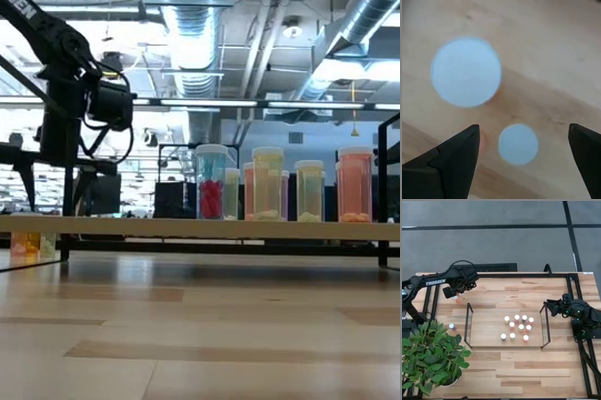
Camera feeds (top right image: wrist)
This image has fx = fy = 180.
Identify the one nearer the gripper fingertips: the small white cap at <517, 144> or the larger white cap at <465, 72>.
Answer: the small white cap
